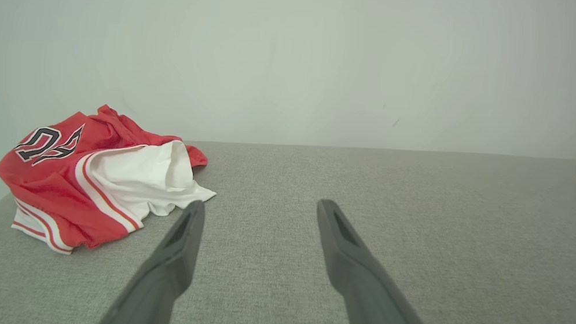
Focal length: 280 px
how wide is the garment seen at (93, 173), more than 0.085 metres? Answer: Yep
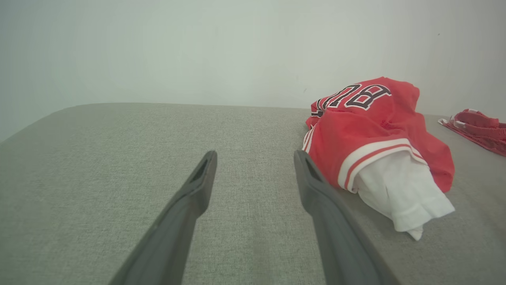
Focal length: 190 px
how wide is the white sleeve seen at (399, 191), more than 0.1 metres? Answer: Nope
